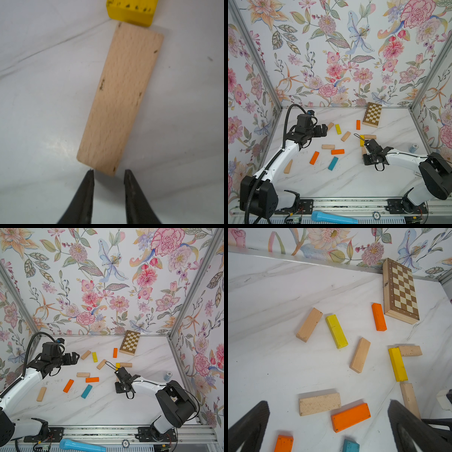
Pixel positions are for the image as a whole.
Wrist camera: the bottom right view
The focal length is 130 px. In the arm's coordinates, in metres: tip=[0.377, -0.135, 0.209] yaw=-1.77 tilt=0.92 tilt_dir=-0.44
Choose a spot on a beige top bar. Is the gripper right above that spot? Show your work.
Beige top bar: at (410, 351)
Going straight down, the gripper lands at: (302, 400)
Error right in the picture ≈ 0.316 m
Error up in the picture ≈ 0.127 m
Picture right, in the arm's axes = (cos(yaw), sin(yaw)) = (cos(-1.77), sin(-1.77)) = (-0.198, -0.980)
Picture up, in the arm's axes = (-sin(yaw), cos(yaw)) = (0.980, -0.198)
Move = error right × picture right + error up × picture up = 0.316 × (-0.198, -0.980) + 0.127 × (0.980, -0.198) = (0.062, -0.335) m
Goal = tip + move = (0.377, -0.135) + (0.062, -0.335) = (0.439, -0.470) m
Length of the move = √(0.062² + (-0.335)²) = 0.341 m
Lined up (within 0.02 m)? 0.341 ≥ 0.02, so no
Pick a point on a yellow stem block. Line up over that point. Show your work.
Yellow stem block: at (397, 364)
Going straight down, the gripper lands at: (302, 400)
Error right in the picture ≈ 0.259 m
Error up in the picture ≈ 0.084 m
Picture right, in the arm's axes = (cos(yaw), sin(yaw)) = (cos(-1.77), sin(-1.77)) = (-0.198, -0.980)
Picture up, in the arm's axes = (-sin(yaw), cos(yaw)) = (0.980, -0.198)
Move = error right × picture right + error up × picture up = 0.259 × (-0.198, -0.980) + 0.084 × (0.980, -0.198) = (0.031, -0.270) m
Goal = tip + move = (0.377, -0.135) + (0.031, -0.270) = (0.408, -0.405) m
Length of the move = √(0.031² + (-0.270)²) = 0.272 m
Lined up to begin with (within 0.02 m)? 0.272 ≥ 0.02, so no
